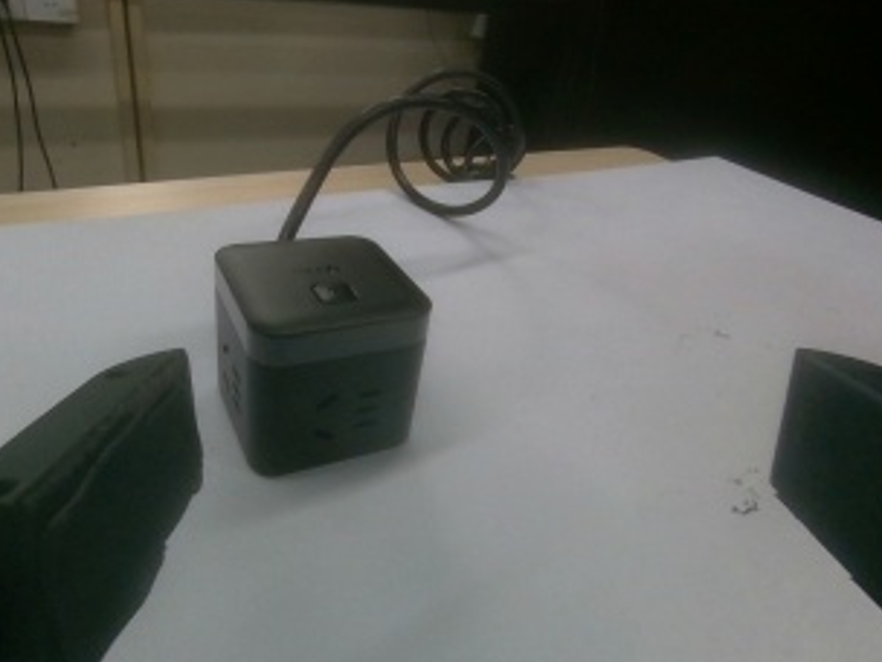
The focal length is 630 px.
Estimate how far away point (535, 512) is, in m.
0.21
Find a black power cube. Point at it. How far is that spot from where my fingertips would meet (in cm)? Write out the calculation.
Where the fingertips would meet: at (474, 376), depth ≈ 11.4 cm
Black power cube: at (320, 306), depth ≈ 19.1 cm
Forward = object depth - fingertip depth = 19.1 - 11.4 = 7.7 cm
Right of the fingertips ≈ -4.0 cm
Down from the fingertips ≈ -1.6 cm
Distance = √(forward² + right² + down²) = √(7.7² + (-4.0)² + (-1.6)²) = 8.8 cm
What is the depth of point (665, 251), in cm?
41.5
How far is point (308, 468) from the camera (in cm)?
21.2
